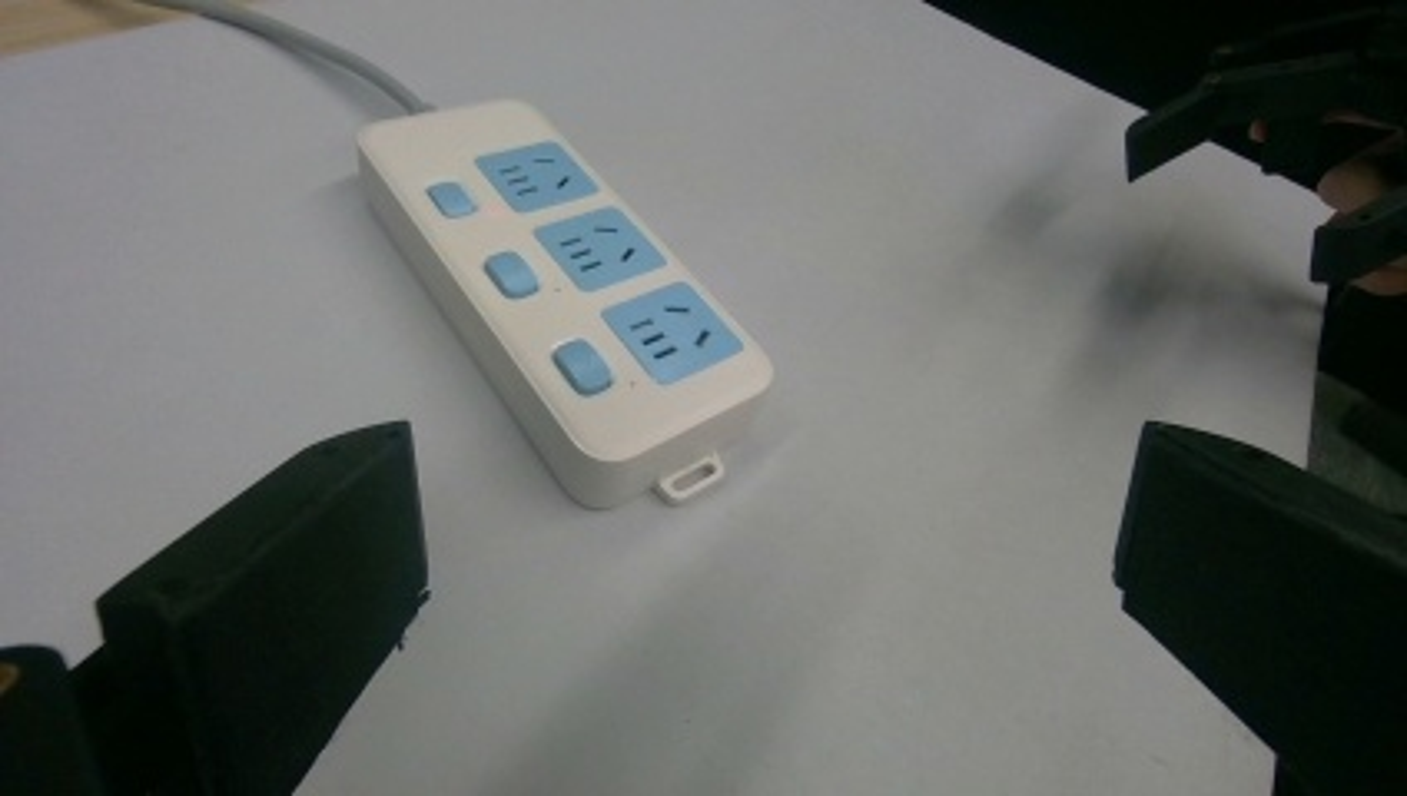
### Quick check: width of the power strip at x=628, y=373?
It measures about 2.9 in.

